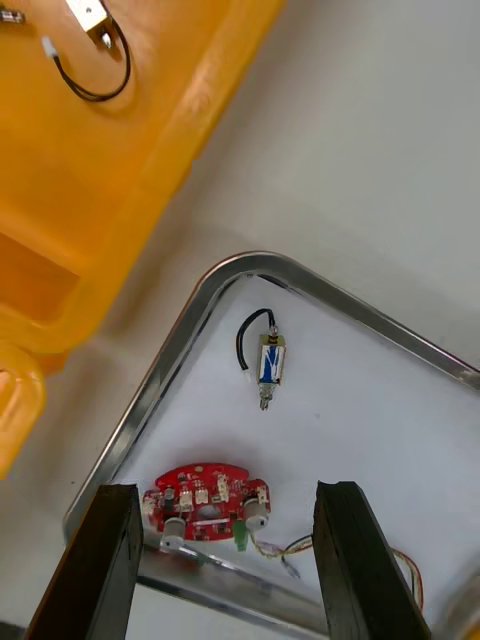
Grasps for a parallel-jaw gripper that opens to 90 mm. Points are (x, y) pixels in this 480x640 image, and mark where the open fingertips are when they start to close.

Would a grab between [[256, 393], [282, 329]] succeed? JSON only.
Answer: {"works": false, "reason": "finger_hits_object"}

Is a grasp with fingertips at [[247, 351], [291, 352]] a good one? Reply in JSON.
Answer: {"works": true}

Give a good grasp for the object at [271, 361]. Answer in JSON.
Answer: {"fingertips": [[239, 366], [296, 367]]}

